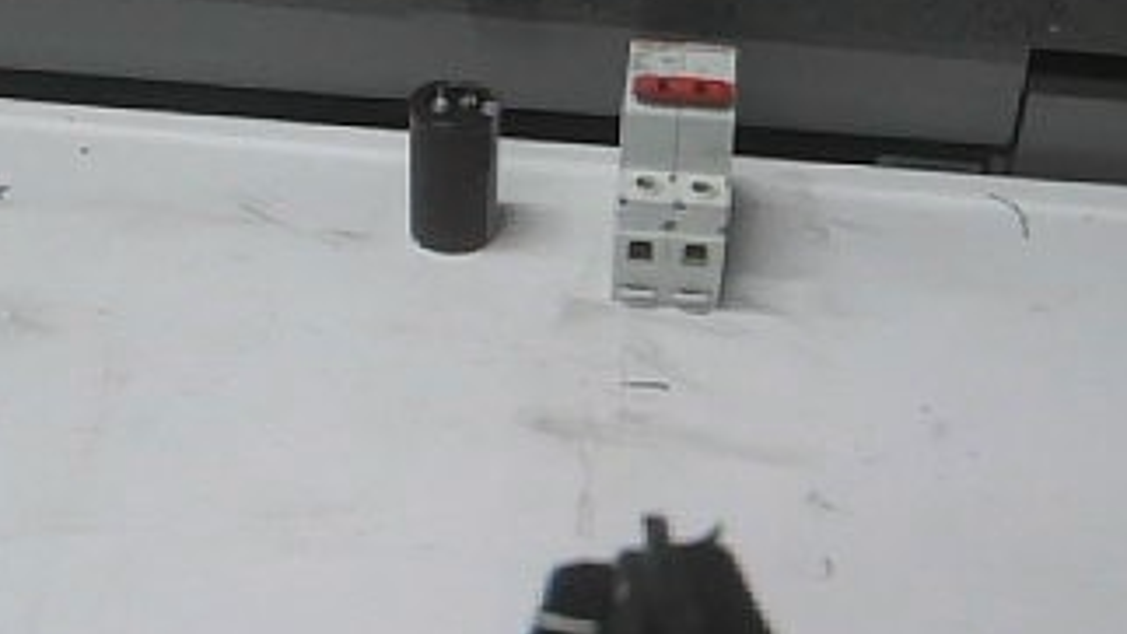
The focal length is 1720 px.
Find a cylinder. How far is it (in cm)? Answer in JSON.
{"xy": [456, 117], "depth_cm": 54.9}
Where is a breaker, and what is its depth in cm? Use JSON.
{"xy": [680, 89], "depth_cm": 53.1}
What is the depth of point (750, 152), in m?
0.642
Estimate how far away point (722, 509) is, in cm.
48.2
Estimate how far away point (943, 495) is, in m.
0.491
